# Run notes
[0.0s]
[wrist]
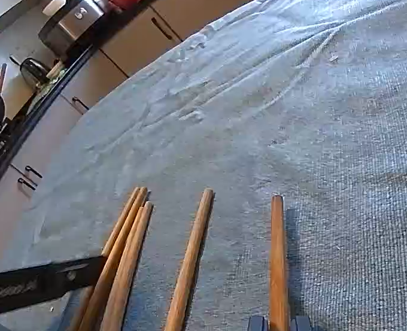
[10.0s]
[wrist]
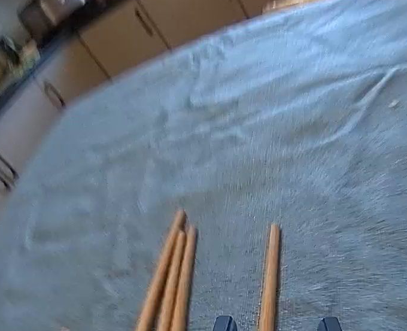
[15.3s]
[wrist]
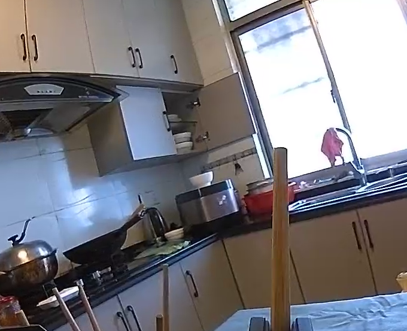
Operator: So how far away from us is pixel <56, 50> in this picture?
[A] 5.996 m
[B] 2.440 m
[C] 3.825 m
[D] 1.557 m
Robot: [D]
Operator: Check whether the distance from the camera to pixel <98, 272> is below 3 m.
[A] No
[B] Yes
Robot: [B]
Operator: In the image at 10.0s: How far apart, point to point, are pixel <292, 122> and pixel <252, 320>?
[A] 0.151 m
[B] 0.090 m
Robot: [A]
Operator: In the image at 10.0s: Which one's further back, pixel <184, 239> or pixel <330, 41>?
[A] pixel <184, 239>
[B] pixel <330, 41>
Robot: [B]
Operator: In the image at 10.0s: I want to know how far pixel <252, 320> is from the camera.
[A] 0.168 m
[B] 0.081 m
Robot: [A]
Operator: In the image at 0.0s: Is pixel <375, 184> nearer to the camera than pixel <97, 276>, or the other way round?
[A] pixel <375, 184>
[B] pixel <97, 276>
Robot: [A]
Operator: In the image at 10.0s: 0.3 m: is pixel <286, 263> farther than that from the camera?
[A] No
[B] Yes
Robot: [A]
